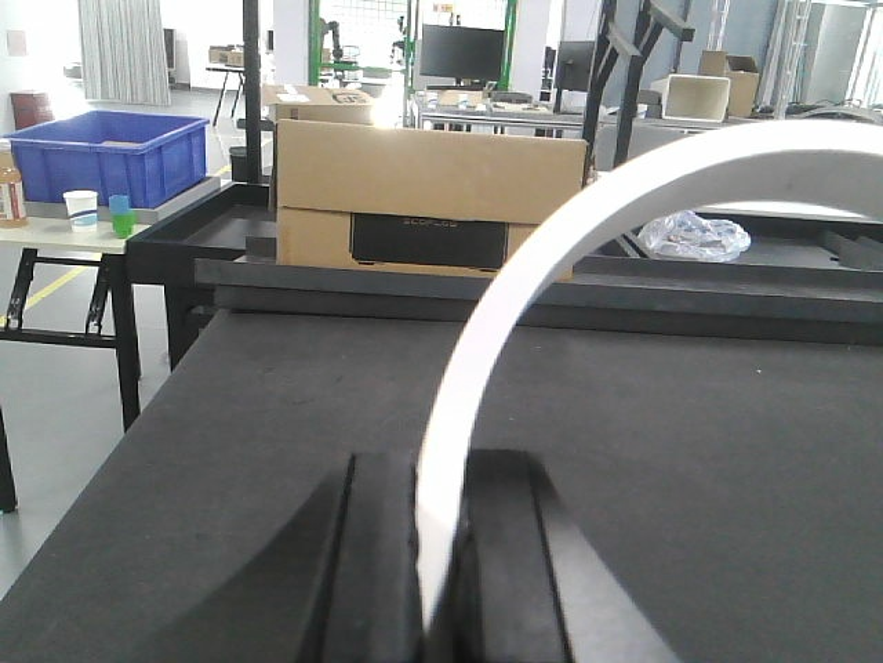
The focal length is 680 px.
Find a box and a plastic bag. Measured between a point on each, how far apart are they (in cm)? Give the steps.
Box: pixel (415, 200), depth ≈ 104.0 cm
Plastic bag: pixel (679, 235), depth ≈ 182.2 cm
Gap across the image ≈ 69.0 cm
Depth gap = 182.2 - 104.0 = 78.2 cm
Distance = sqrt(gap across the image^2 + depth gap^2) = sqrt(69.0^2 + 78.2^2) = 104.3 cm
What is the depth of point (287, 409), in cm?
80.7
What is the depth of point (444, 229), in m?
1.06
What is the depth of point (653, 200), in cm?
11.1
